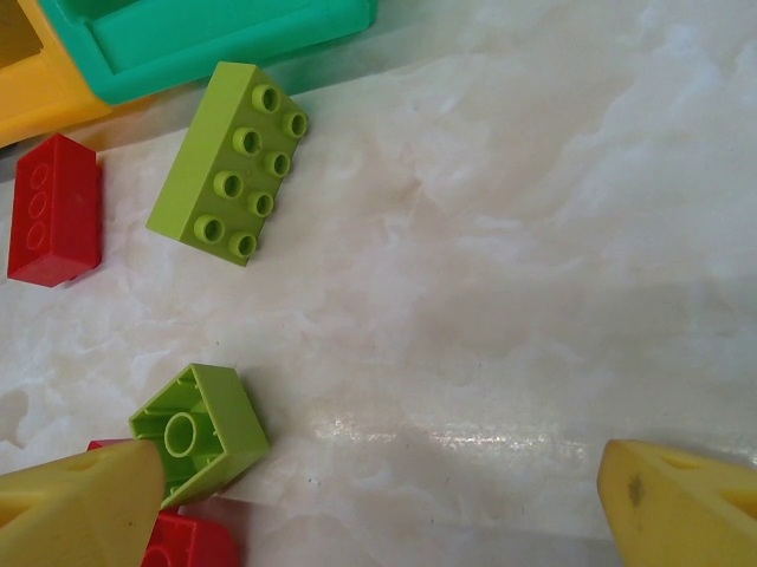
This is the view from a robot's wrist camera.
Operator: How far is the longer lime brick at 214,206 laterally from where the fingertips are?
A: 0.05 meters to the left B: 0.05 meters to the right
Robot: A
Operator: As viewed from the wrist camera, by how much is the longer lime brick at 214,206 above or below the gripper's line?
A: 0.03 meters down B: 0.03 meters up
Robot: B
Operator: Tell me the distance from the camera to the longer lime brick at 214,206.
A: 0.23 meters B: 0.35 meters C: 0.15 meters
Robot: C
